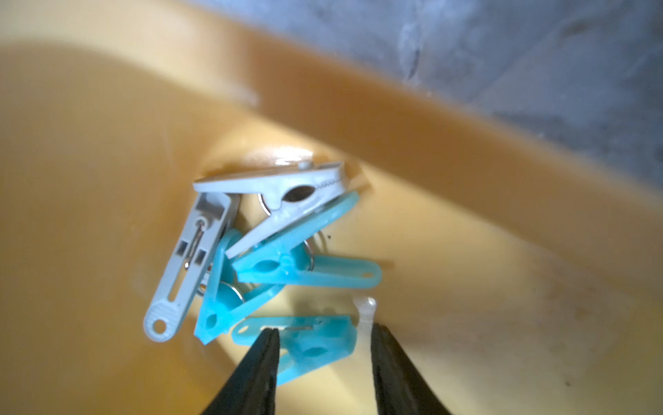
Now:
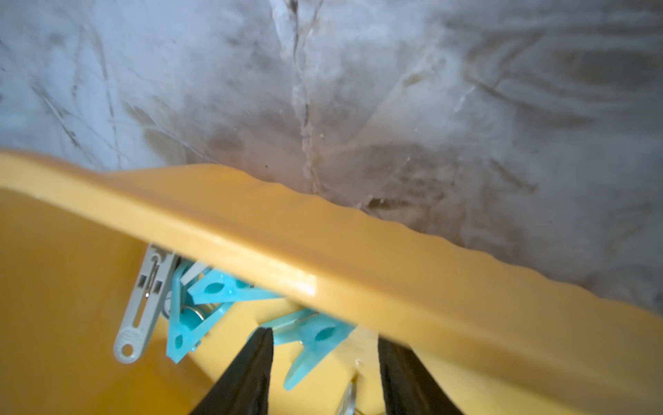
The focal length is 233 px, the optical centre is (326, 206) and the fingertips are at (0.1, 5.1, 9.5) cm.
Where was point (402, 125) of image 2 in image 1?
[543, 90]
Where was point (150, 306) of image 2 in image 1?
[190, 279]
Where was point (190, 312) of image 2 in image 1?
[228, 289]
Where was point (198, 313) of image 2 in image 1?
[236, 291]
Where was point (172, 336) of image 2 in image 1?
[204, 314]
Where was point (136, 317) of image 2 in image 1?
[173, 289]
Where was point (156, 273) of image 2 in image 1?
[200, 240]
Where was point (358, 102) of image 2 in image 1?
[489, 54]
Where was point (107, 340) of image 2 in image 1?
[136, 313]
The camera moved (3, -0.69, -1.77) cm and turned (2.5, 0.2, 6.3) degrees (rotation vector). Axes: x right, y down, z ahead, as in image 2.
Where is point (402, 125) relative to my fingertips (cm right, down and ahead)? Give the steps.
In image 1: (543, 90)
Lens distortion: small
Without the rotation = (543, 90) rotated by (-2.5, -0.2, -6.3) degrees = (524, 80)
Shift in x = 524 − 402 = 122 px
Pixels from centre = 524 − 326 = 198 px
Depth = (focal length × move right − pixels from centre × move ahead) ÷ shift = (233 × 3 − 198 × (-1.77)) ÷ 122 = (699 − (-350.46)) ÷ 122 = 1049.46 ÷ 122 = 8.6 cm
Right of the camera ≈ 2.8 cm
Down from the camera ≈ -2.8 cm
From the fingertips = (right, down, depth) − fingertips = (2.8, -2.8, 8.6) − (0.1, 5.1, 9.5) = (2.7, -7.9, -0.9) cm
If I closed now, would that point be between the fingertips? no
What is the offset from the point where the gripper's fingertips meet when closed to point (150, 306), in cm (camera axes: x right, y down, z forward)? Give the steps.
In image 1: (190, 279)
Lens distortion: small
Without the rotation = (190, 279) rotated by (-2.5, -0.2, -6.3) degrees = (196, 305)
Shift in x = 196 − 150 = 46 px
Pixels from centre = 196 − 326 = -130 px
Depth = (focal length × move right − pixels from centre × move ahead) ÷ shift = (233 × 3 − (-130) × (-1.77)) ÷ 46 = (699 − 230.1) ÷ 46 = 468.9 ÷ 46 = 10.2 cm
Right of the camera ≈ -7.7 cm
Down from the camera ≈ 4.1 cm
From the fingertips = (right, down, depth) − fingertips = (-7.7, 4.1, 10.2) − (0.1, 5.1, 9.5) = (-7.8, -1.0, 0.7) cm
If I closed now, would that point be between the fingertips? no
